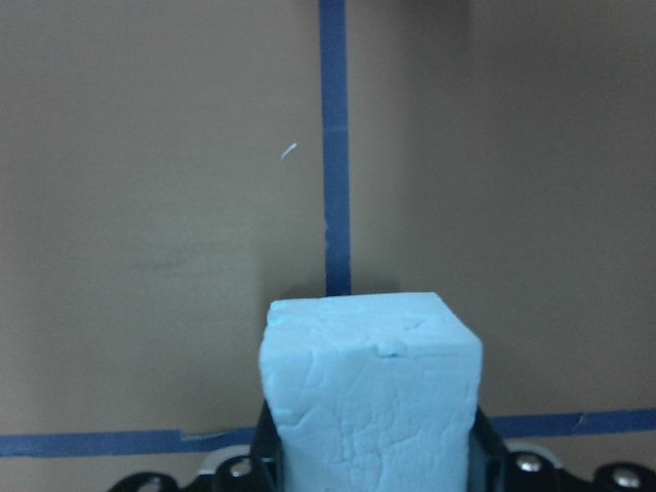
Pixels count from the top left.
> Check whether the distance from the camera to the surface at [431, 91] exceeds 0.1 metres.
yes
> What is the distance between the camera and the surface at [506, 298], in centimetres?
20.8 centimetres
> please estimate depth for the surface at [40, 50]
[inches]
7.6 inches
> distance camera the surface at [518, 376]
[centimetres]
21.1 centimetres
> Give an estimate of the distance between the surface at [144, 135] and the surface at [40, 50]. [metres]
0.053 metres
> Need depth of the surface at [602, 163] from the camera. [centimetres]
20.5 centimetres
